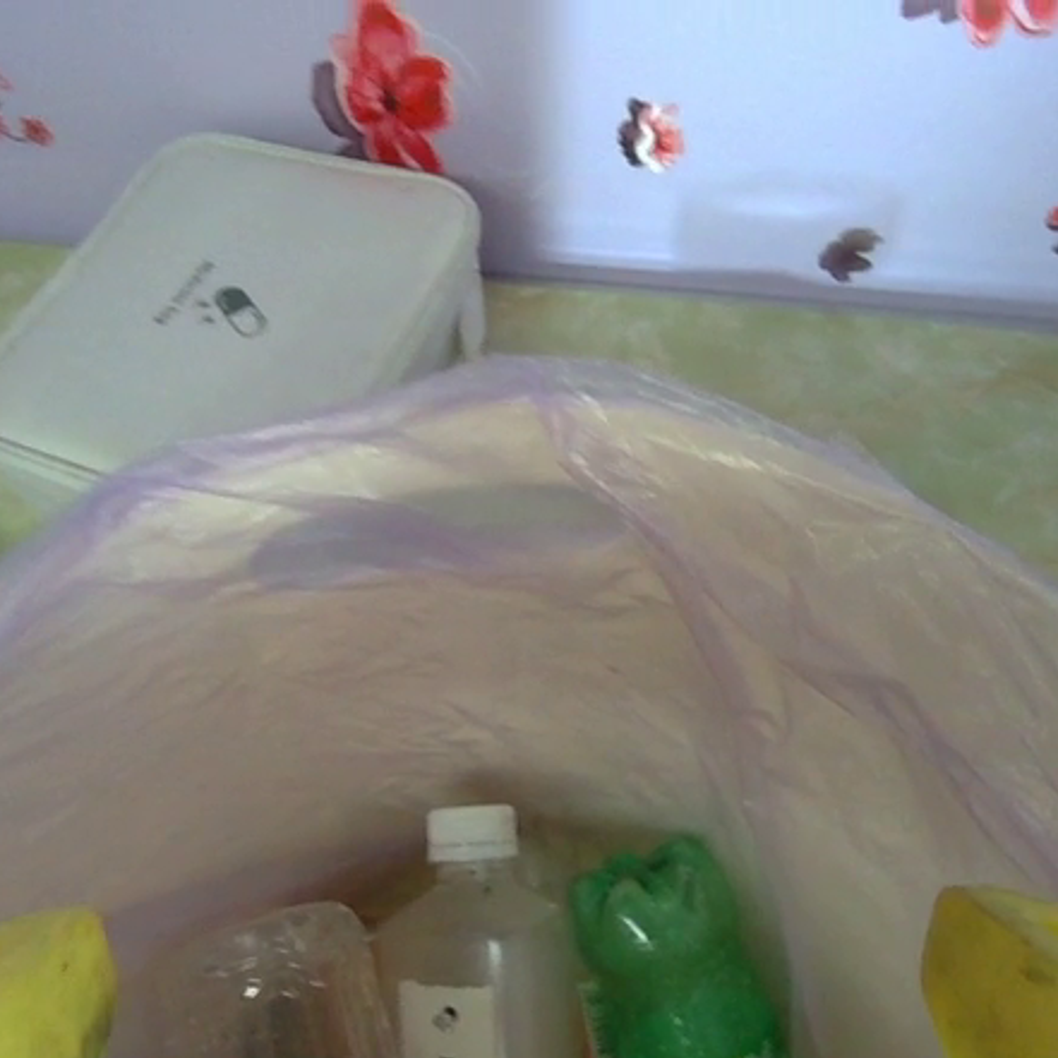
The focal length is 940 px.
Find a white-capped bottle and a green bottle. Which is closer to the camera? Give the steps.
White-capped bottle: pixel (473, 984), depth ≈ 29.0 cm
Green bottle: pixel (684, 1011), depth ≈ 32.6 cm
Depths: 29.0 < 32.6
Closer: white-capped bottle
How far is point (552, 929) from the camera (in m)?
0.311
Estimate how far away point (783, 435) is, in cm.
17.6
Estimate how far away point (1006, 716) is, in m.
0.160
